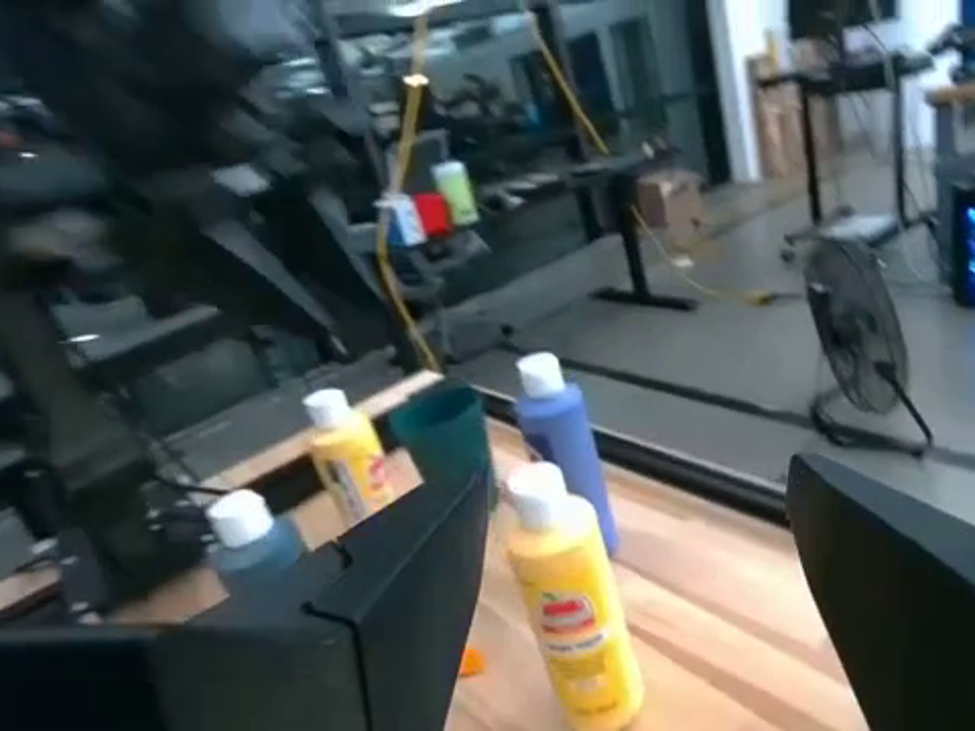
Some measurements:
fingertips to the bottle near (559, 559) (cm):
22.6
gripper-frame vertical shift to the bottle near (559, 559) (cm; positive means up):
-14.5
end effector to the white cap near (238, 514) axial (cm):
22.4
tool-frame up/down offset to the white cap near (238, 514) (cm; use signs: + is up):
-15.5
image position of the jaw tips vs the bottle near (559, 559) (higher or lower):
higher
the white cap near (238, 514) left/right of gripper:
left
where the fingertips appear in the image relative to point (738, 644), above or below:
above
